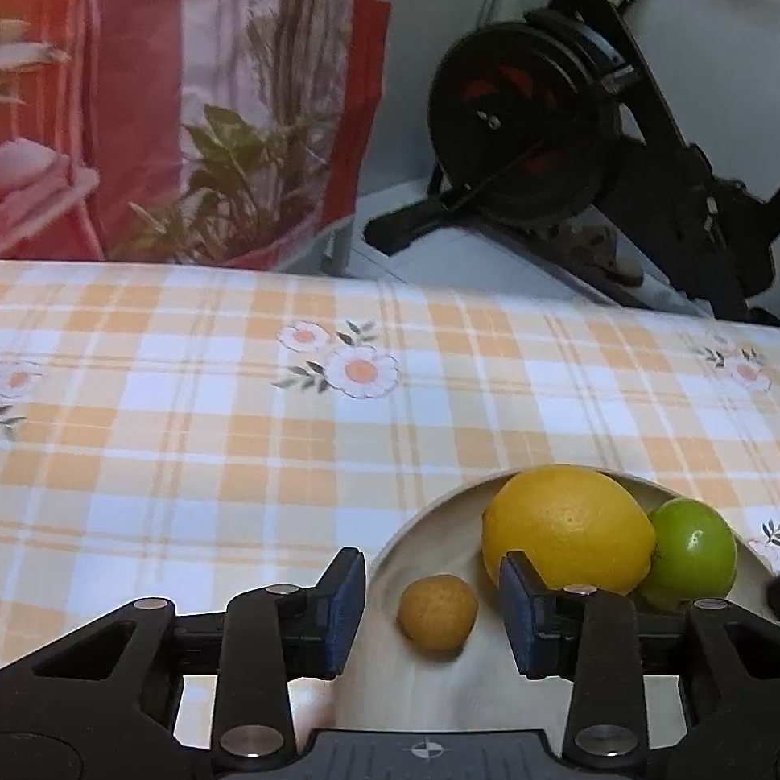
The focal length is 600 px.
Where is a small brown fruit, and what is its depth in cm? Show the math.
Position in the image: (439, 613)
Opposite edges: (399, 599), (472, 628)
Apparent span = √((472 - 399)² + (628 - 599)²) = 79 px
Actual span ≈ 2.7 cm
Depth = focal length × actual span / apparent span = 600 × 2.7 / 79 = 20.5 cm
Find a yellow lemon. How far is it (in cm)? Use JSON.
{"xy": [566, 529], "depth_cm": 19.6}
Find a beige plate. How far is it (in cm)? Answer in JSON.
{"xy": [418, 545], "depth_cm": 21.7}
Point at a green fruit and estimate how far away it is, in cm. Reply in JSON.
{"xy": [694, 550], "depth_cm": 21.2}
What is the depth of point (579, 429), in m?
0.308
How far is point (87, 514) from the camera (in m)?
0.218
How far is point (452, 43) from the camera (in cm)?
127.4
